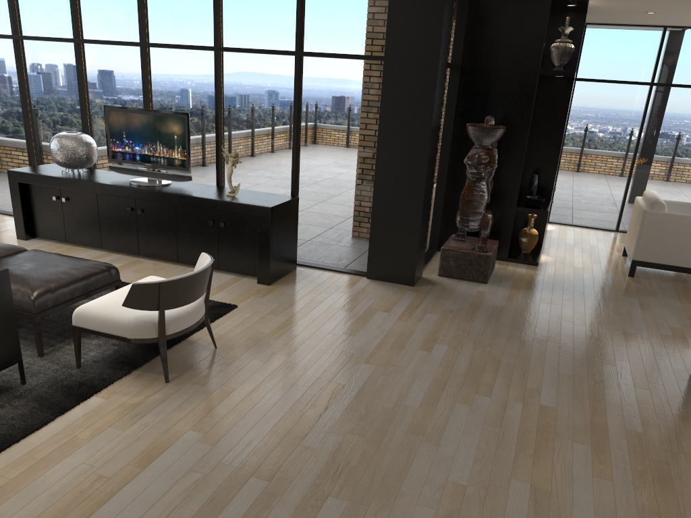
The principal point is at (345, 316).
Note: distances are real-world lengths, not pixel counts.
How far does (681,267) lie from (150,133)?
5685mm

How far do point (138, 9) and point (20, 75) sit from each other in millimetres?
1778

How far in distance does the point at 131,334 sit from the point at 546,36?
525 centimetres

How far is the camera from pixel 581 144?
857 cm

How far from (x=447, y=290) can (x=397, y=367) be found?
1833mm

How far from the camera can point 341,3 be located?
208 inches

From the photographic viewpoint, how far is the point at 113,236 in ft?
20.0

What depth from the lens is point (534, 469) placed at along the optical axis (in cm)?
315

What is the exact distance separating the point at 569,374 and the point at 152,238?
4.09 meters

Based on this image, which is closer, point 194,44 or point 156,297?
point 156,297

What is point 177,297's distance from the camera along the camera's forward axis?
3648 millimetres

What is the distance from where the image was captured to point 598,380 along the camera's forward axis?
13.7 feet

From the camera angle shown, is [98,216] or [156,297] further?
[98,216]

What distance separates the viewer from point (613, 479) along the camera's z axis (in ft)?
10.2

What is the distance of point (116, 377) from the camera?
12.3 feet

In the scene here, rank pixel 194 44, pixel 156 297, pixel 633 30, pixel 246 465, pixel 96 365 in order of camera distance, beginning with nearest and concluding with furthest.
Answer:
pixel 246 465 → pixel 156 297 → pixel 96 365 → pixel 194 44 → pixel 633 30

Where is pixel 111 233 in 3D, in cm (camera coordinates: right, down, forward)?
(-239, -85, 610)

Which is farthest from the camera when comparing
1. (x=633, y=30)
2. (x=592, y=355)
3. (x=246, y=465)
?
(x=633, y=30)

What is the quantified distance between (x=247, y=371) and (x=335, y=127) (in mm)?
2806

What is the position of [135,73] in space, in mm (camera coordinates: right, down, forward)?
(-2184, -2524, 6188)

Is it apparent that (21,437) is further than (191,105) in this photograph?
No

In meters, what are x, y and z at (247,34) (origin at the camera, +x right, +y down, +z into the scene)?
(-0.92, -2.67, 5.65)

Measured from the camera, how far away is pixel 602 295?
593 cm
